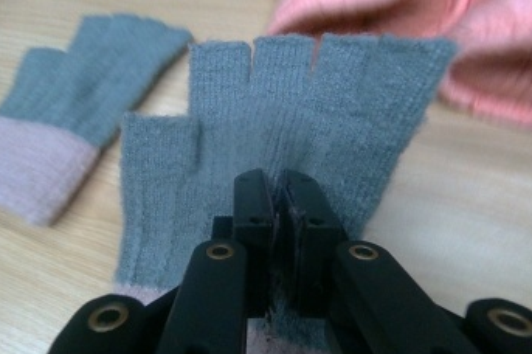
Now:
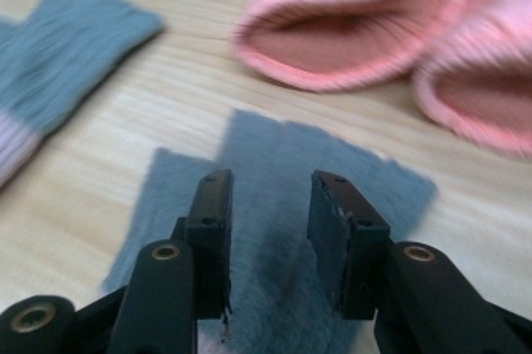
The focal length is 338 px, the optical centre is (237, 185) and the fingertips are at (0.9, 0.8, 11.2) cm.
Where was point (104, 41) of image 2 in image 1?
[144, 59]
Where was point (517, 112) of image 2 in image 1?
out of view
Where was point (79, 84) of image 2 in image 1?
[128, 100]
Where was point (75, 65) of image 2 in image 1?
[121, 84]
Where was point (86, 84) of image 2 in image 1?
[132, 99]
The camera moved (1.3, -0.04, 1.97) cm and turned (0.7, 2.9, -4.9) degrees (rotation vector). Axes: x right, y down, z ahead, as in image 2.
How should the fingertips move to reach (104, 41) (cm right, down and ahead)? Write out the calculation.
In image 1: (144, 59)
Lens distortion: small
With the camera's turn undone = (144, 59) rotated by (-0.7, -2.9, 4.9) degrees = (137, 54)
Parallax in x = 137 - 104 = 33 px
Pixels from centre = 137 - 237 = -100 px
Depth = (focal length * move right - pixels from centre * move ahead) / parallax = (338 * 1.3 - (-100) * 1.97) / 33 = (439.4 - (-197)) / 33 = 636.4 / 33 = 19.3 cm
Right of the camera = (x - centre x) * depth / focal length = (104 - 237) * 19.3 / 338 = -7.6 cm
Down from the camera = (y - centre y) * depth / focal length = (41 - 185) * 19.3 / 338 = -8.2 cm
From the fingertips = (right, down, depth) - fingertips = (-7.6, -8.2, 19.3) - (0.9, 0.8, 11.2) = (-8.5, -9.0, 8.1) cm
Between the fingers? no
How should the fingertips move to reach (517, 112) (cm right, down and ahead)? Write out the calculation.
In image 1: out of view, so can't triangulate
Depth by eye: about 14.0 cm
Right of the camera = (x - centre x) * depth / focal length = (517 - 237) * 14.0 / 338 = 11.6 cm
Down from the camera = (y - centre y) * depth / focal length = (112 - 185) * 14.0 / 338 = -3.0 cm
From the fingertips = (right, down, depth) - fingertips = (11.6, -3.0, 14.0) - (0.9, 0.8, 11.2) = (10.7, -3.8, 2.8) cm
Between the fingers? no
